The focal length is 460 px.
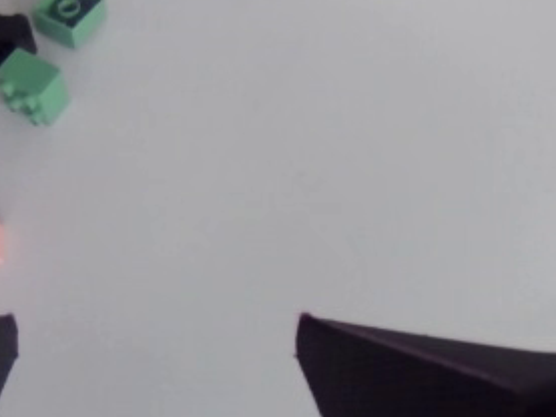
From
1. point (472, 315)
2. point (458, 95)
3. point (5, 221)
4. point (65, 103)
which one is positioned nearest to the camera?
point (5, 221)

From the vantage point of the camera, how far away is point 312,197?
9.67 inches

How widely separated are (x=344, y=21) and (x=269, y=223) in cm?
15.9

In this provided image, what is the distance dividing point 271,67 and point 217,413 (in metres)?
0.195

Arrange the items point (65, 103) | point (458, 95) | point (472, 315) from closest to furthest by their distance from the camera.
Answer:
point (65, 103) → point (472, 315) → point (458, 95)

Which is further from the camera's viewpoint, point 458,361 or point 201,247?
point 201,247

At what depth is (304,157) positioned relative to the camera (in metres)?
0.252

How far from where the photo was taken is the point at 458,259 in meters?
0.261

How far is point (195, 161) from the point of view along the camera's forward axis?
0.234m

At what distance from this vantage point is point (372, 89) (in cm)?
28.3

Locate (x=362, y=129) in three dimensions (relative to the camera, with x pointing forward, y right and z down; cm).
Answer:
(27.0, 5.2, -4.7)

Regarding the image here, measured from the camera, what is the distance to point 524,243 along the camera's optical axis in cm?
28.2

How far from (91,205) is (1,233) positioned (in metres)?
0.048

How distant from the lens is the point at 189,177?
23.0cm

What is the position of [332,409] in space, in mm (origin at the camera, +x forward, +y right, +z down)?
(100, 15, 47)

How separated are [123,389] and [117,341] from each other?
0.076 feet

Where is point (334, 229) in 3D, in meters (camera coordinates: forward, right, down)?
(0.243, 0.030, 0.011)

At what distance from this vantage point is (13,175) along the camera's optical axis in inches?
8.05

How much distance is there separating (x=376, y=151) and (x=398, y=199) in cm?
3.1

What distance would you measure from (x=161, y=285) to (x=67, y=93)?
0.386 feet

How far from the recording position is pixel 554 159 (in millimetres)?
319

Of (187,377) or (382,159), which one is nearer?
(187,377)

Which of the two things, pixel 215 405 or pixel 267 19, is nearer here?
pixel 215 405
